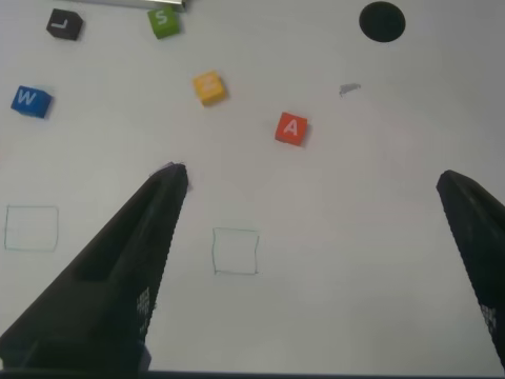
Which sits closer to the frame's left border: the green square or the orange-red block at (291, 127)? -> the green square
After a left-right flip of the image, is the orange-red block at (291, 127) to the right or left of the yellow block at (209, 88)? -> left
Turn the image a quarter turn anticlockwise: which of the orange-red block at (291, 127) or the green square is then nearer the left-hand edge? -> the green square
Rejecting the object shown lower in the frame, which of the green square or the orange-red block at (291, 127) would be chosen? -> the green square
Which way should a virtual pan shift the view, right or left, so that the green square drifts toward the edge? -> right
